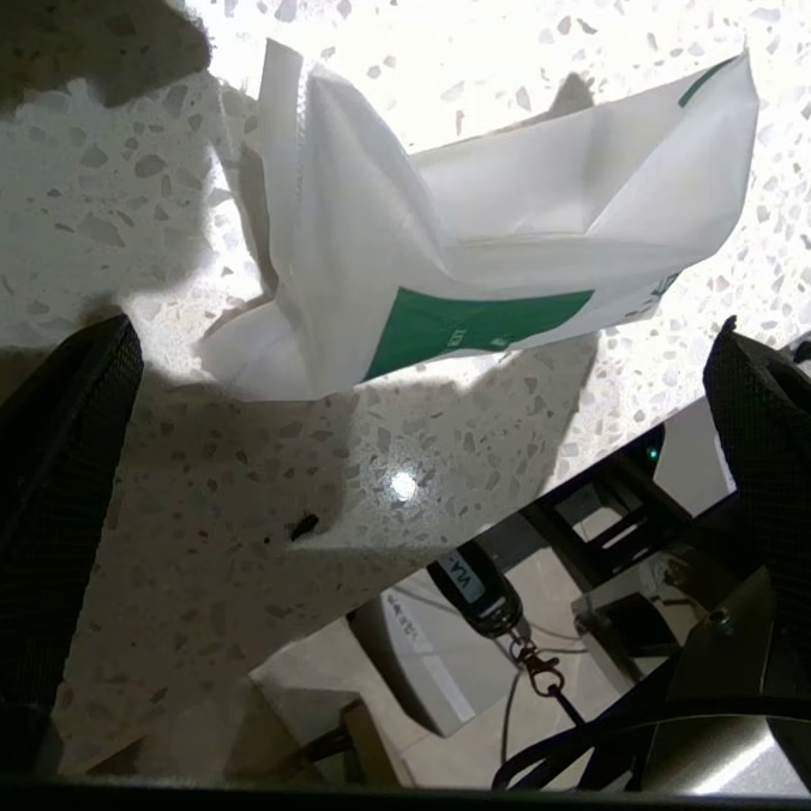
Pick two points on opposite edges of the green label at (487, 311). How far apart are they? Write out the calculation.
Physical size ≈ 2.9 cm
Opposite edges: (381, 334), (590, 290)
Apparent size = √((590 − 381)² + (334 − 290)²) = 214 px
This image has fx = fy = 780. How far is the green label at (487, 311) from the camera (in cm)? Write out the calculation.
Depth = focal length × physical size ÷ apparent size = 780 × 2.9 ÷ 214 = 10.6 cm
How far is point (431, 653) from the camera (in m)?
0.991
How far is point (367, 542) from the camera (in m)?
0.159
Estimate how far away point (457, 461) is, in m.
0.159
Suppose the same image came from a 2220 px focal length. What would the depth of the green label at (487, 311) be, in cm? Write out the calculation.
Depth = focal length × physical size ÷ apparent size = 2220 × 2.9 ÷ 214 = 30.1 cm
